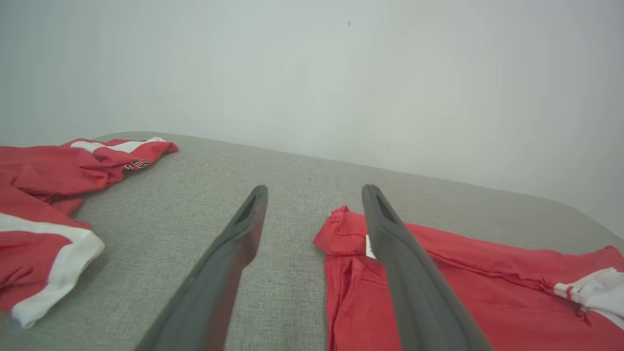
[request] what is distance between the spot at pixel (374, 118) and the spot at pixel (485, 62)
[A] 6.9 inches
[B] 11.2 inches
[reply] B
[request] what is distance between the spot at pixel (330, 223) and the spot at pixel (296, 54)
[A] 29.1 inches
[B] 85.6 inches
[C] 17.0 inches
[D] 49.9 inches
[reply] C
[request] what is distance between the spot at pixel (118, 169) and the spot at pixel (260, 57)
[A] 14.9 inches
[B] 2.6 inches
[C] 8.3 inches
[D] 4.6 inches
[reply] A
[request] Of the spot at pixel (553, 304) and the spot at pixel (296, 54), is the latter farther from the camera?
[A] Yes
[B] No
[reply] A
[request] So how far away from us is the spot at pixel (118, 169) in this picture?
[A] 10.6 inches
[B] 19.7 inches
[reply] A
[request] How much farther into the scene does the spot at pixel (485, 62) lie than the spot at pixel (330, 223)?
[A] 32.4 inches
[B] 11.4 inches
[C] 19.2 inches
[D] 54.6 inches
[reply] B
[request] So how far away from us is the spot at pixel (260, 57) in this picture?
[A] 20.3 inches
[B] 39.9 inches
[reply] A
